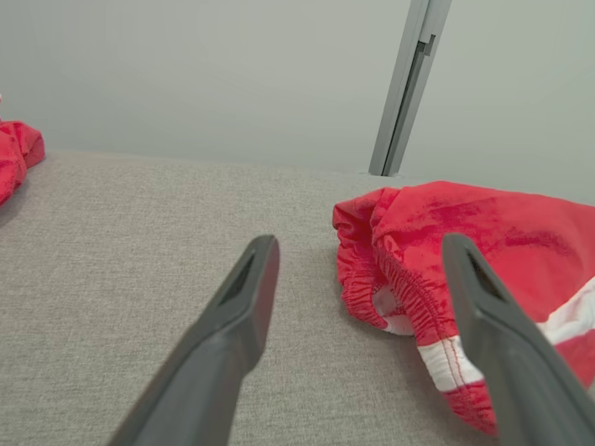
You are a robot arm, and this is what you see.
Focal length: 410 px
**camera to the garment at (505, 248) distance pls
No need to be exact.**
25 centimetres

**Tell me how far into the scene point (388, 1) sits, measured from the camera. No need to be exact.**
59 centimetres

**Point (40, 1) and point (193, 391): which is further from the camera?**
point (40, 1)

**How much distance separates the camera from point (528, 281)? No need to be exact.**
24 centimetres

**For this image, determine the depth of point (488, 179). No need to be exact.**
79 centimetres

